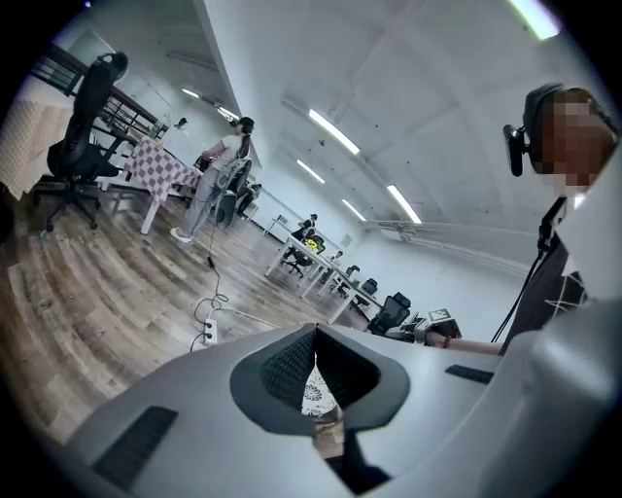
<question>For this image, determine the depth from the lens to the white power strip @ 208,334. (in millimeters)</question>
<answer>757</answer>
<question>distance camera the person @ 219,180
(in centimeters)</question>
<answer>130</answer>
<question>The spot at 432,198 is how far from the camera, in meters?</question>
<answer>2.96</answer>
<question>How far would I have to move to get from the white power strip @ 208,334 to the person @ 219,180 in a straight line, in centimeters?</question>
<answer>142</answer>
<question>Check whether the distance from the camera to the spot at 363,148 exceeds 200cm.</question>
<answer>Yes.</answer>
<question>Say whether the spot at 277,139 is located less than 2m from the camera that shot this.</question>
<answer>No.</answer>
